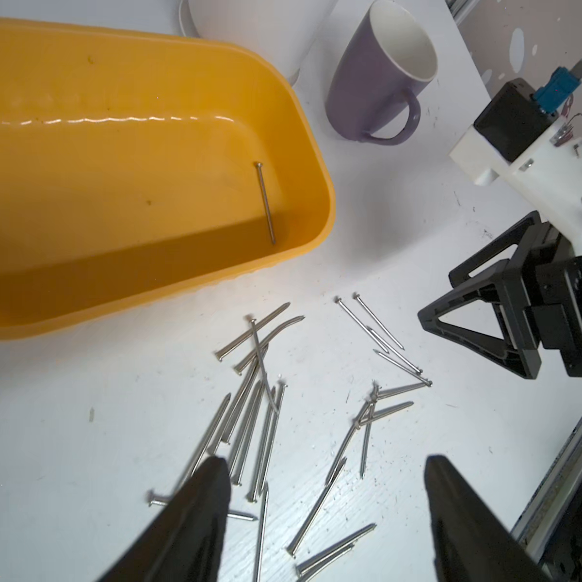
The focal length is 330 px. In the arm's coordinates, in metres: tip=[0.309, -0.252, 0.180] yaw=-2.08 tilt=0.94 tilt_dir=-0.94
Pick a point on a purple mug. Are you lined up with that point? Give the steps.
Purple mug: at (389, 63)
Going straight down, the gripper lands at: (213, 435)
Gap right in the picture ≈ 0.095 m
Gap up in the picture ≈ 0.282 m
Picture right, in the arm's axes = (cos(yaw), sin(yaw)) = (cos(-2.08), sin(-2.08)) = (-0.487, -0.873)
Picture up, in the arm's axes = (-sin(yaw), cos(yaw)) = (0.873, -0.487)
Move = gap right × picture right + gap up × picture up = 0.095 × (-0.487, -0.873) + 0.282 × (0.873, -0.487) = (0.200, -0.220) m
Goal = tip + move = (0.309, -0.252) + (0.200, -0.220) = (0.509, -0.472) m
Length of the move = √(0.200² + (-0.220)²) = 0.297 m
Lined up (within 0.02 m)? 0.297 ≥ 0.02, so no
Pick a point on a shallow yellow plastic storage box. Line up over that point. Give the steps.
Shallow yellow plastic storage box: at (69, 148)
Going straight down, the gripper lands at: (213, 435)
Gap right in the picture ≈ -0.121 m
Gap up in the picture ≈ 0.180 m
Picture right, in the arm's axes = (cos(yaw), sin(yaw)) = (cos(-2.08), sin(-2.08)) = (-0.487, -0.873)
Picture up, in the arm's axes = (-sin(yaw), cos(yaw)) = (0.873, -0.487)
Move = gap right × picture right + gap up × picture up = -0.121 × (-0.487, -0.873) + 0.180 × (0.873, -0.487) = (0.216, 0.018) m
Goal = tip + move = (0.309, -0.252) + (0.216, 0.018) = (0.525, -0.234) m
Length of the move = √(0.216² + 0.018²) = 0.217 m
Already lined up (within 0.02 m)? 0.217 ≥ 0.02, so no
